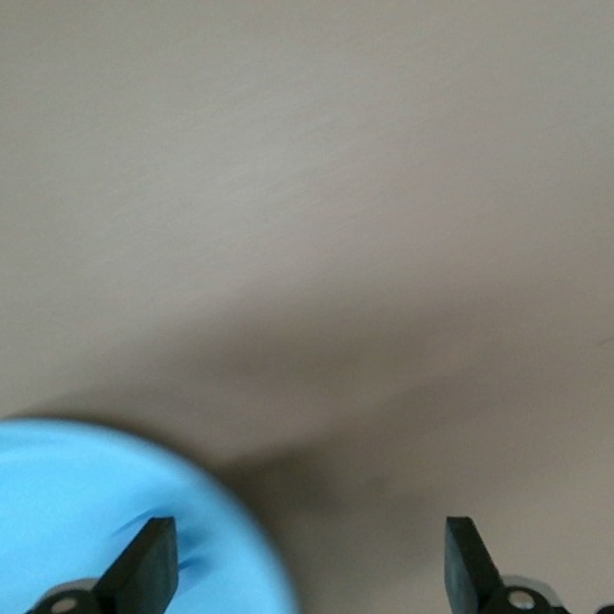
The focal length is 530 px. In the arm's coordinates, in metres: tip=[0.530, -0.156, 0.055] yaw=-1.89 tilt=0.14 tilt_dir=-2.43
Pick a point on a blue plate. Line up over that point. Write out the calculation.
Blue plate: pixel (41, 535)
Spot straight below the gripper: (302, 456)
Offset right in the image ≈ -0.105 m
Offset up in the image ≈ -0.022 m
Image right, in the arm's axes = (cos(yaw), sin(yaw)) = (cos(-1.89), sin(-1.89)) = (-0.314, -0.949)
Image up, in the arm's axes = (-sin(yaw), cos(yaw)) = (0.949, -0.314)
Move = offset right × image right + offset up × image up = -0.105 × (-0.314, -0.949) + (-0.022) × (0.949, -0.314) = (0.012, 0.107) m
Target = tip + move = (0.530, -0.156) + (0.012, 0.107) = (0.542, -0.049) m
Distance to move = √(0.012² + 0.107²) = 0.108 m
Already lined up (within 0.02 m)? 0.108 ≥ 0.02, so no
